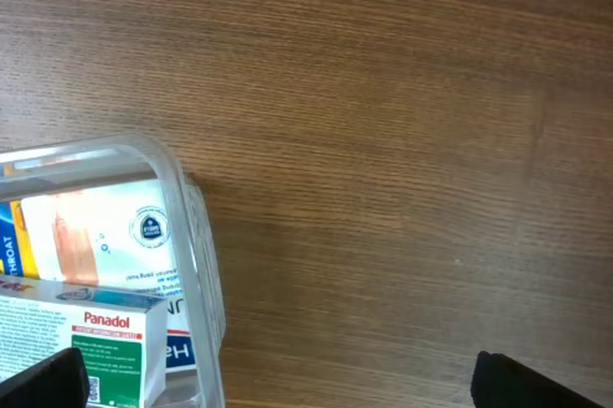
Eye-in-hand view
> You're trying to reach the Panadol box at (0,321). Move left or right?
left
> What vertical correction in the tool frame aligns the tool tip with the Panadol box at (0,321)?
5.0 centimetres down
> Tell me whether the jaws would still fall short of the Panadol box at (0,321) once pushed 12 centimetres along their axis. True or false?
false
